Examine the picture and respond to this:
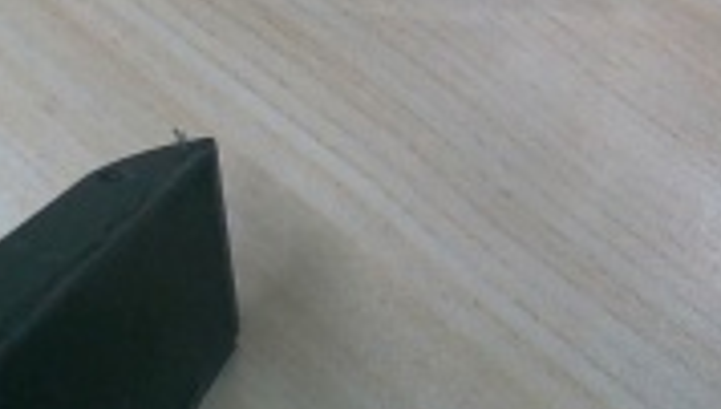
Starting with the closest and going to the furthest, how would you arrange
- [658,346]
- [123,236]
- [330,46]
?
[123,236] < [658,346] < [330,46]

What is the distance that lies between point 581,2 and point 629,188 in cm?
2.9

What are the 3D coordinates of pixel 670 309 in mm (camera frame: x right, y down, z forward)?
(37, 13, 102)

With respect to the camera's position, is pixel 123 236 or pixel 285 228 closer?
pixel 123 236

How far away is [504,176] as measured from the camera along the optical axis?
4.38 inches

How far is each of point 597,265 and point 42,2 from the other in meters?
0.084

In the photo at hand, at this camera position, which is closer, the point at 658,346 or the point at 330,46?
the point at 658,346

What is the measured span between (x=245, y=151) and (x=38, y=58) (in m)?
0.032

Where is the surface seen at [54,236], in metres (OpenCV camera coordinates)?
(-0.022, 0.002, 0.074)

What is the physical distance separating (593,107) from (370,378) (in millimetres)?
45

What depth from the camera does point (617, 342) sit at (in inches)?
3.98

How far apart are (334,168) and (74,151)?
0.033m

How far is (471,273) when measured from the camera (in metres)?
0.107

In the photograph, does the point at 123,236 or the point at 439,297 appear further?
the point at 439,297

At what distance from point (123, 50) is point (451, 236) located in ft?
0.170

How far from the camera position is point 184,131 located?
12.0cm

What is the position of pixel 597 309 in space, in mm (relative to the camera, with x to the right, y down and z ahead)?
(28, 13, 103)

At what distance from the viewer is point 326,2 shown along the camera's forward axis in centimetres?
12.5

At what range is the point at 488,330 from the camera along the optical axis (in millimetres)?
104

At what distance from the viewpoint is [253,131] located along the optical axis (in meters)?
0.119

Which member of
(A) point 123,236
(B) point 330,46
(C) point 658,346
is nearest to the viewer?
(A) point 123,236

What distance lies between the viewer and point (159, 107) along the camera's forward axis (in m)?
0.122

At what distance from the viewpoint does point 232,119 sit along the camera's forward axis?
0.393 feet
